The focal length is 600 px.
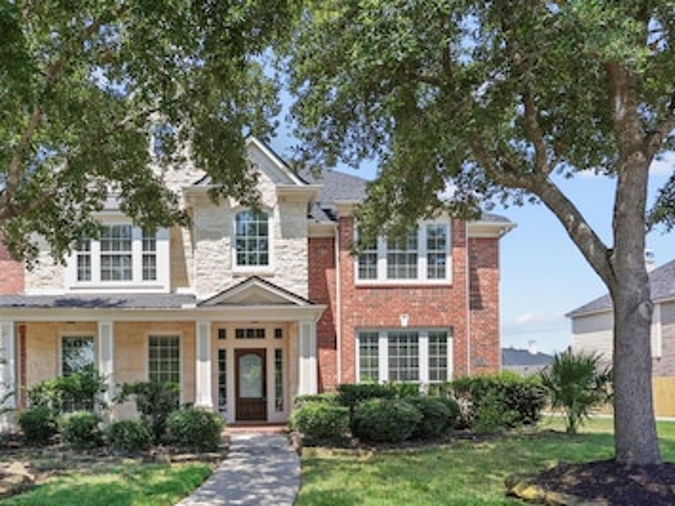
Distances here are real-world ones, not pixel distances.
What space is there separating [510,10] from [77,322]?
12.6m

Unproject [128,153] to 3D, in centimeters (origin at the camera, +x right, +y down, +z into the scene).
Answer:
(-367, -175, 1019)

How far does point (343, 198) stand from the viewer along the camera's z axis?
59.8 feet

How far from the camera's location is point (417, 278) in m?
17.6

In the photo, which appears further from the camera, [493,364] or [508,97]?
[493,364]

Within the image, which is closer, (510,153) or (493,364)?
(510,153)

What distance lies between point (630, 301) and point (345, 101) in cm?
448

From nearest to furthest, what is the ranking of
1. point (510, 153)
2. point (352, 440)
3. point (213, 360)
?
1. point (510, 153)
2. point (352, 440)
3. point (213, 360)

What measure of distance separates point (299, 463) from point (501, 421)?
245 inches

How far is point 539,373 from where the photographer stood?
15.6 metres

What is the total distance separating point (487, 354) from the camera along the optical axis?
1785 centimetres

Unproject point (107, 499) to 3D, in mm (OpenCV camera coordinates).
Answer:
(-2846, 3051, 6956)

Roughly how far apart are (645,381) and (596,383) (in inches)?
272

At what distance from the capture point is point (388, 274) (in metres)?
17.5

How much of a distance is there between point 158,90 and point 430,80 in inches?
153

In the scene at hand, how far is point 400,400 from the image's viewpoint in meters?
12.6

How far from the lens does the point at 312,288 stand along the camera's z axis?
56.7 feet

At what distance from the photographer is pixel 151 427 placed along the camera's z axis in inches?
430

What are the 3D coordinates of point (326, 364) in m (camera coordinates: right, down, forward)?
(-0.38, 3.15, 16.93)

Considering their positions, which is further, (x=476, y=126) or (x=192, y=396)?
(x=192, y=396)

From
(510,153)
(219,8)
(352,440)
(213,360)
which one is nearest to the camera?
(219,8)

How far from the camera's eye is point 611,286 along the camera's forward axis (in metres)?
8.41

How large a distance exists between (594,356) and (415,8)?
33.2 feet
